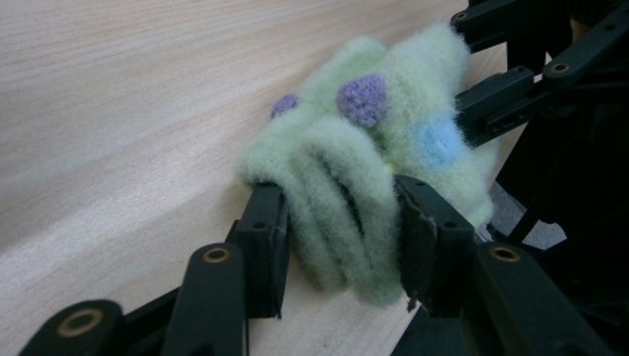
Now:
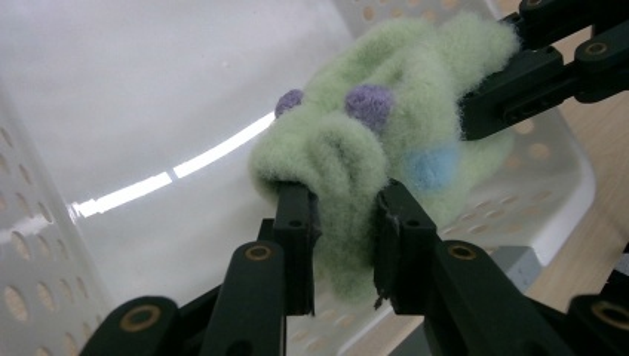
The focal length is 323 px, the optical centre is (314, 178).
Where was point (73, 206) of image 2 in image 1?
out of view
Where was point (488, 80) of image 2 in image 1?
moved
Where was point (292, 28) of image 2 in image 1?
out of view
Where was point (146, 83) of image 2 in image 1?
out of view
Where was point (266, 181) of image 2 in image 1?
on the gripper
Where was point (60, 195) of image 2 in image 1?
out of view
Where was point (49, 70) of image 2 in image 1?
out of view
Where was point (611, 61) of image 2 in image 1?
on the gripper
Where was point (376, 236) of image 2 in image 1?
on the gripper
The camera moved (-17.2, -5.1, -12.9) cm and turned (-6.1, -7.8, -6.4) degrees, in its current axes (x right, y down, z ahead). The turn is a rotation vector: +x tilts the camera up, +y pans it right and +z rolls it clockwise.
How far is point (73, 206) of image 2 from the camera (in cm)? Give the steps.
In image 1: out of view, so can't triangulate
Depth by eye ≈ 13.8 cm
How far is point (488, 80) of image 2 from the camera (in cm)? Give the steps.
In image 1: it moved, so can't triangulate
Depth by eye ≈ 10.1 cm
